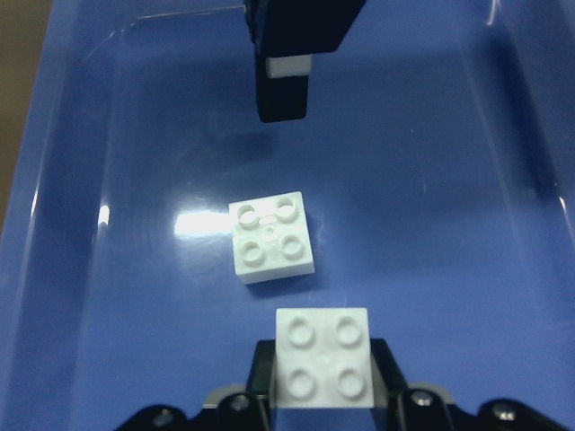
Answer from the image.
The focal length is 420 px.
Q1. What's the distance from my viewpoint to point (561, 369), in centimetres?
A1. 16.3

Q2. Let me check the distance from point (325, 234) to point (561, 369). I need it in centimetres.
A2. 10.8

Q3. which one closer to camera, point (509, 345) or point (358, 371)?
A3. point (358, 371)

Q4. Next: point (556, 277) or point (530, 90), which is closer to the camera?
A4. point (556, 277)

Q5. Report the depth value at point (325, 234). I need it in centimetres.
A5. 19.2

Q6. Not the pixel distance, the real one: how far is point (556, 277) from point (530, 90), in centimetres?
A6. 9.3

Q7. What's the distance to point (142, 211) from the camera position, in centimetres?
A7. 20.4

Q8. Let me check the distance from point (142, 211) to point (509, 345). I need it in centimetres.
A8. 17.4

